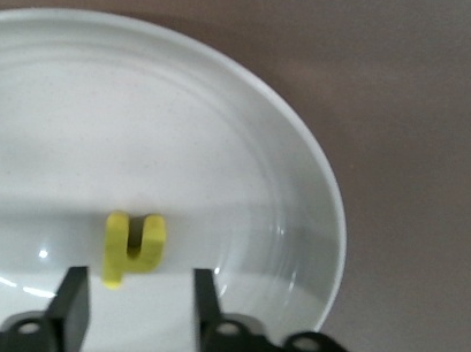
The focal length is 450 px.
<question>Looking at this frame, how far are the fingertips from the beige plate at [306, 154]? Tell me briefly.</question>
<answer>Around 7.8 cm, I'd say.</answer>
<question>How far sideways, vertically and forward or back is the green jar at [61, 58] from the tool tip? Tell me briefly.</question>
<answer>There isn't a green jar in this view.</answer>
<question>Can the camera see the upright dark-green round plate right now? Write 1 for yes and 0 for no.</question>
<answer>0</answer>
